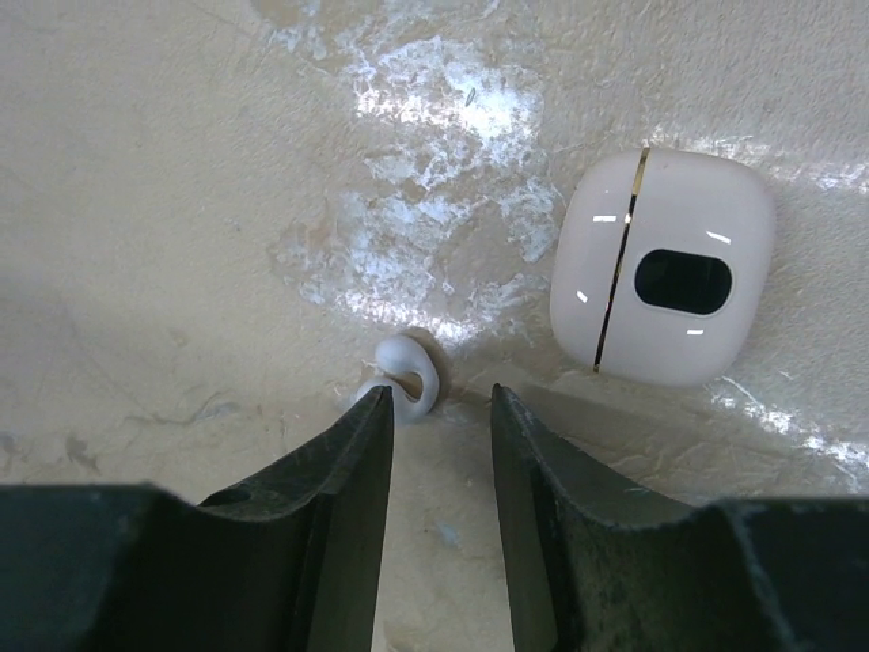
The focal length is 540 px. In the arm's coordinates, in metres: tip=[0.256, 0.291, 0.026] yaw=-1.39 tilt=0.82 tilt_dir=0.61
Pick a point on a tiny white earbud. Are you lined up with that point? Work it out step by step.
Tiny white earbud: at (408, 370)
Going straight down, the gripper lands at: (460, 386)
Gap right in the picture: about -0.018 m
Gap up in the picture: about 0.004 m
Picture right, in the arm's axes = (cos(yaw), sin(yaw)) = (cos(-1.39), sin(-1.39)) = (0.180, -0.984)
Picture up, in the arm's axes = (-sin(yaw), cos(yaw)) = (0.984, 0.180)
Move = gap right * picture right + gap up * picture up = -0.018 * (0.180, -0.984) + 0.004 * (0.984, 0.180) = (0.001, 0.018) m
New position = tip + move = (0.256, 0.291) + (0.001, 0.018) = (0.257, 0.309) m
Distance to move = sqrt(0.001^2 + 0.018^2) = 0.018 m
Lined up (within 0.02 m)? 0.018 < 0.02, so yes
